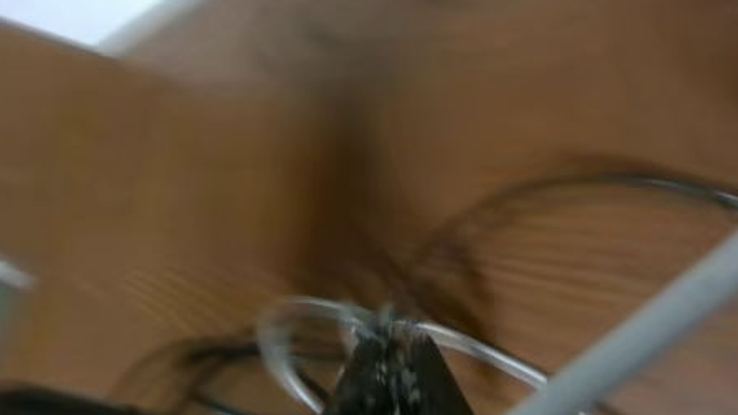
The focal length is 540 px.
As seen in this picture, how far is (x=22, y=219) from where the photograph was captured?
31.14 inches

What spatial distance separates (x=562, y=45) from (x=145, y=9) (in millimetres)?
596

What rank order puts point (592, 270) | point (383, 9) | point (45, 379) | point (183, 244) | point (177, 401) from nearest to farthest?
point (592, 270)
point (383, 9)
point (177, 401)
point (183, 244)
point (45, 379)

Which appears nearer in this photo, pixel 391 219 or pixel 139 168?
pixel 391 219

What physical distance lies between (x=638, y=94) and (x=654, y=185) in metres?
0.037

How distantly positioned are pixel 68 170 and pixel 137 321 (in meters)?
0.398

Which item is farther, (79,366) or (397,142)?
(79,366)

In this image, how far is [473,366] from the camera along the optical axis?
0.239 meters

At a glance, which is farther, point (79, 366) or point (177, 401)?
point (79, 366)

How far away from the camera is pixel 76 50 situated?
82.4 centimetres

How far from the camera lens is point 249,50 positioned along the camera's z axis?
1.512 feet

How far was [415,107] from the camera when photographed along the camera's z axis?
0.963ft

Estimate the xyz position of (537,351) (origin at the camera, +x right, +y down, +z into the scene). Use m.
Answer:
(0.069, 0.058, 0.216)

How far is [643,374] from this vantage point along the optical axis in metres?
0.185

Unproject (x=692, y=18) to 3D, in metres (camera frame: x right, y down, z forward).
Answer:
(0.120, -0.070, 0.191)

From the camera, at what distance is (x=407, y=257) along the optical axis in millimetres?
279

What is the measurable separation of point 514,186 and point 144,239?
45.1 cm

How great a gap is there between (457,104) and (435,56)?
0.035m

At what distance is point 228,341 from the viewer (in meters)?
0.404

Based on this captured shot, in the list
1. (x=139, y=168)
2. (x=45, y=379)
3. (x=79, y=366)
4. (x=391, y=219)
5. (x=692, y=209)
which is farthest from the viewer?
(x=45, y=379)

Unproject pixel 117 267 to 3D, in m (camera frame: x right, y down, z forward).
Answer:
(-0.285, 0.068, 0.617)

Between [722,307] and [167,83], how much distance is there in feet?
1.889

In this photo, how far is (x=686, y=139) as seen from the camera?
0.186m
